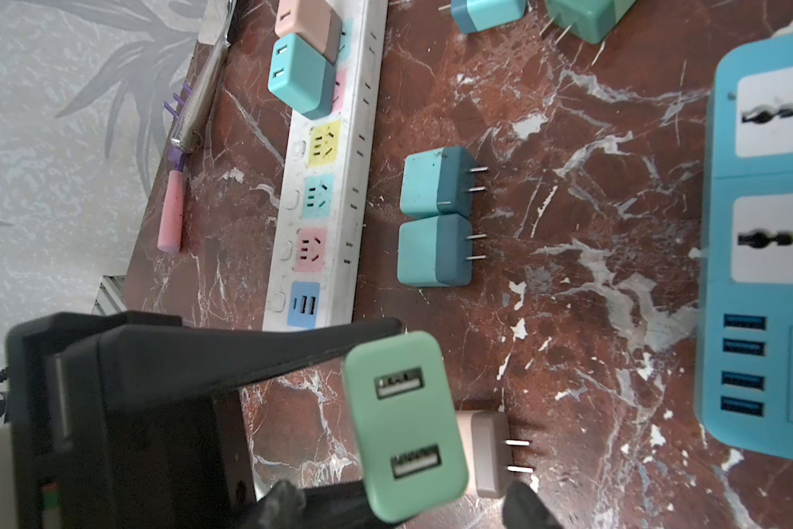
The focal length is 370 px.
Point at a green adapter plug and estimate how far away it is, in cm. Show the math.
Pixel: (403, 414)
Opposite edges: (356, 437), (455, 415)
Span in the image = √((455 - 356)² + (437 - 415)²) = 101 px
Real span ≈ 2.5 cm
Depth = focal length × real span / span in the image = 370 × 2.5 / 101 = 9.2 cm
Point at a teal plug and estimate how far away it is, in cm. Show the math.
Pixel: (300, 69)
Opposite edges: (283, 101), (321, 54)
Span in the image = √((321 - 283)² + (101 - 54)²) = 60 px
Real span ≈ 4.7 cm
Depth = focal length × real span / span in the image = 370 × 4.7 / 60 = 29.0 cm
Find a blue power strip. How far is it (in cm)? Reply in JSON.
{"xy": [792, 393], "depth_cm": 14.0}
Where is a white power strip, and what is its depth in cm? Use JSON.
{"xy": [329, 142], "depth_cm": 30.9}
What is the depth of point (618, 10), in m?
0.211
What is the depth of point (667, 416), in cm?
18.4
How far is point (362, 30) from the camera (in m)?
0.307
